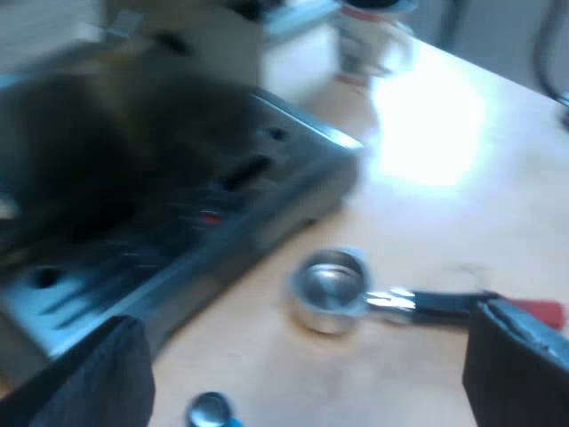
Comparing how far the surface at column 276, row 103 and the surface at column 276, row 181 are from the camera, the nearer is the surface at column 276, row 181.
Comparing how far the surface at column 12, row 67 and the surface at column 181, row 284 are from the camera, the nearer is the surface at column 12, row 67.
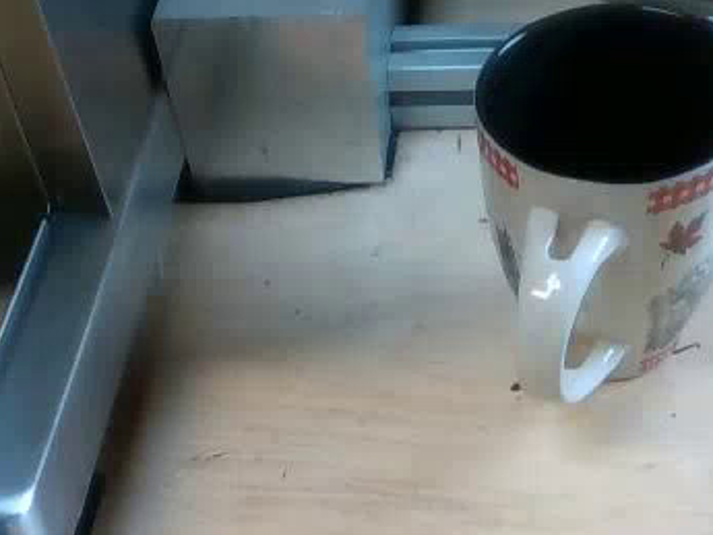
Comparing how far the surface at column 96, row 217 and the surface at column 511, row 222 are from the camera, the nearer is the surface at column 511, row 222.
Comparing how far the surface at column 226, row 261 and the surface at column 377, row 432 are from the camera, the nearer is the surface at column 377, row 432.
